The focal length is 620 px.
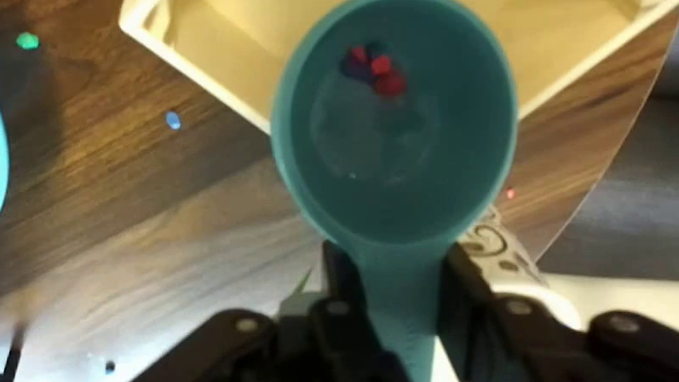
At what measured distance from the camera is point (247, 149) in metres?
0.309

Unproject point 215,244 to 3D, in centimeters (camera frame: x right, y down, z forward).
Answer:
(-7.2, 3.1, 35.3)

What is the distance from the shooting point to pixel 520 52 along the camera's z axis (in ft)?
0.832

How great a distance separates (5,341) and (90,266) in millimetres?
101

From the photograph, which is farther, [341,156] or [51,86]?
[51,86]

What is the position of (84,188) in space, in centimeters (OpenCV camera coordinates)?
(-13.1, -0.2, 31.0)

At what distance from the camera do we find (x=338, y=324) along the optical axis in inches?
4.75

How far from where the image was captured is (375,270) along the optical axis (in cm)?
15.2

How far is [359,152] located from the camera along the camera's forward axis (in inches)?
6.89

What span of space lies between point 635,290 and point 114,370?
1.139 meters

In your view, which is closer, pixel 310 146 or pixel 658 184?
pixel 310 146

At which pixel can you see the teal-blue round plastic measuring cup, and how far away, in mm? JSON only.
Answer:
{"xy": [377, 162], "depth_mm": 175}

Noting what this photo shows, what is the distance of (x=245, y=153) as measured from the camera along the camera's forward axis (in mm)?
310

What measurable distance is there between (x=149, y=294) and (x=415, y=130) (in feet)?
0.842

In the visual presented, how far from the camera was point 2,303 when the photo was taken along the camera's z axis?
1.190 feet

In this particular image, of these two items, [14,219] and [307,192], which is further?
[14,219]

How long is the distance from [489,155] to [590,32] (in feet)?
0.338

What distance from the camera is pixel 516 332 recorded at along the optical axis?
0.120m
